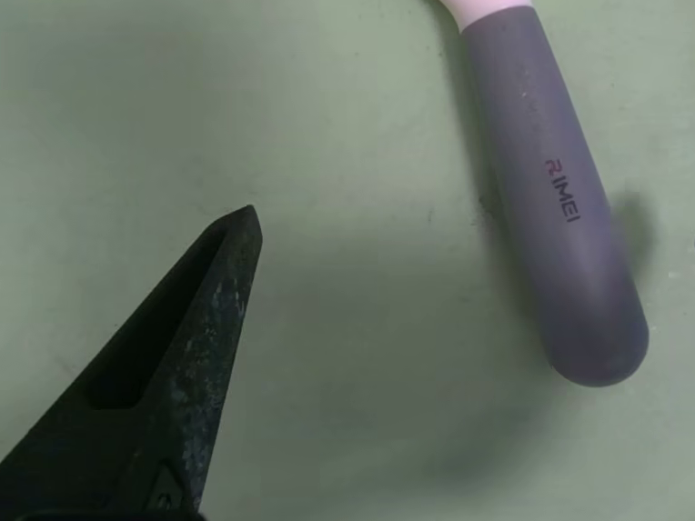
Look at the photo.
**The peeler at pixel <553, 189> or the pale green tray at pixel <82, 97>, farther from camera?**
pale green tray

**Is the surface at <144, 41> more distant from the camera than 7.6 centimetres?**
Yep

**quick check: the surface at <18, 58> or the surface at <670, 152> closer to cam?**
surface at <670, 152>

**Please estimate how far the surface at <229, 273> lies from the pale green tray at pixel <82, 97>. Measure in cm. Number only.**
7.5

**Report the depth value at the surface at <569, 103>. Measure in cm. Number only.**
12.4

